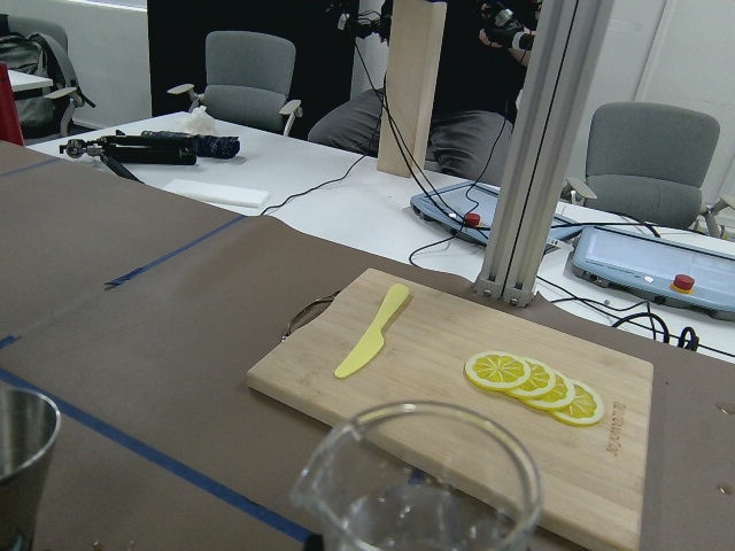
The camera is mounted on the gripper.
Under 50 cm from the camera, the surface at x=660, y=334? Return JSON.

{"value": false}

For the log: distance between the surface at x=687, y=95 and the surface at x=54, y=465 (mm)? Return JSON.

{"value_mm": 2421}

